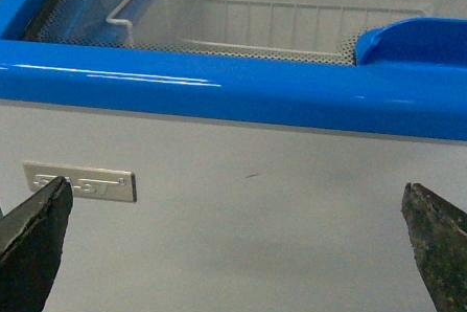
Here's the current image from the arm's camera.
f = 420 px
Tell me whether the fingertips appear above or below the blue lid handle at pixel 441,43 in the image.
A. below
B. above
A
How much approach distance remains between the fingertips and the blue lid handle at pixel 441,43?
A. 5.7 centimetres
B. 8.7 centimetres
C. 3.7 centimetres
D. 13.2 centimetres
D
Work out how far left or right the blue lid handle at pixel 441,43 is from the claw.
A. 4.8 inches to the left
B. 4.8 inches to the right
B
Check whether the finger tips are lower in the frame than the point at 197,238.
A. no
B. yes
A
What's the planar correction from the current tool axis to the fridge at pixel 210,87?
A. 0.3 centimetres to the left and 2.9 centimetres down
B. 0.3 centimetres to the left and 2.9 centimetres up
A
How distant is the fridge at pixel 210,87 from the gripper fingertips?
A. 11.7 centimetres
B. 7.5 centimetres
A
